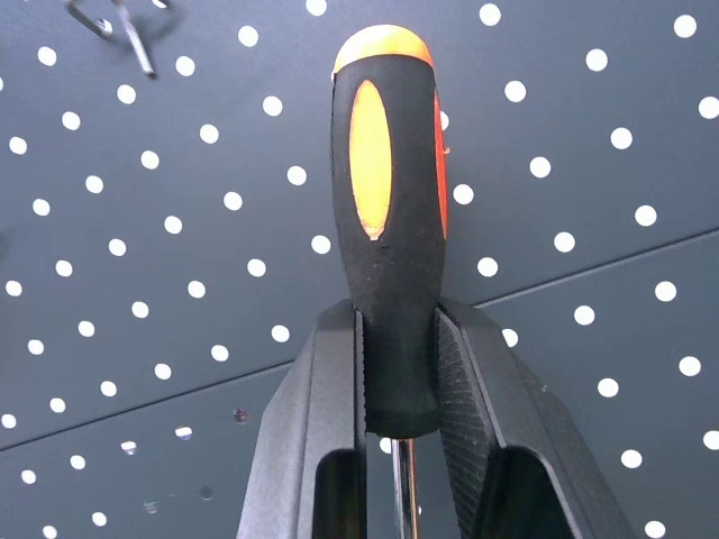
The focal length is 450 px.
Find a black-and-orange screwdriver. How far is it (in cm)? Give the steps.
Position in the image: (388, 146)
Edges: (350, 284), (440, 279)
Apparent size = √((440 - 350)² + (284 - 279)²) = 90 px
Real size ≈ 1.8 cm
Distance = focal length × real size / apparent size = 450 × 1.8 / 90 = 9.0 cm
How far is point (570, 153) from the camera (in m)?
0.138
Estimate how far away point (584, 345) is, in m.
0.144
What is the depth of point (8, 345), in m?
0.172
